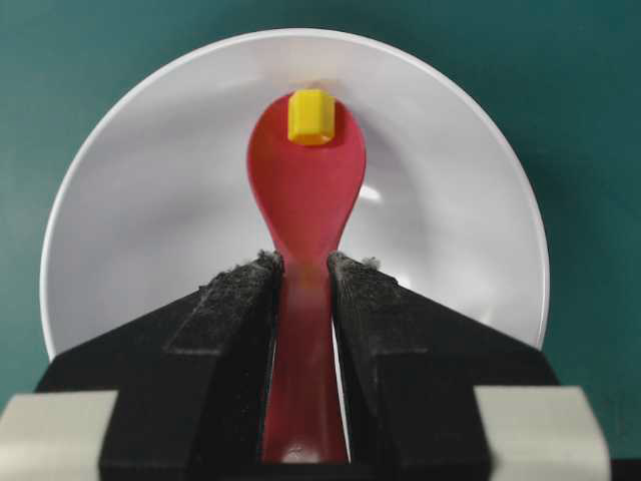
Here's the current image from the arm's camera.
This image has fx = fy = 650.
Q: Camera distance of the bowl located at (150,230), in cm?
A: Approximately 23.3 centimetres.
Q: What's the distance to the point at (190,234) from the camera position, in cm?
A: 24.5 centimetres or so.
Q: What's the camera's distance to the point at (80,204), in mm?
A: Roughly 207 millimetres from the viewpoint.
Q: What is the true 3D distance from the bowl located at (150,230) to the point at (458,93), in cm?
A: About 11.5 centimetres, straight-line.
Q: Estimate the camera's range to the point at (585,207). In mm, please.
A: Estimated at 259 millimetres.
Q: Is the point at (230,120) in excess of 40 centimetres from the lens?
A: No
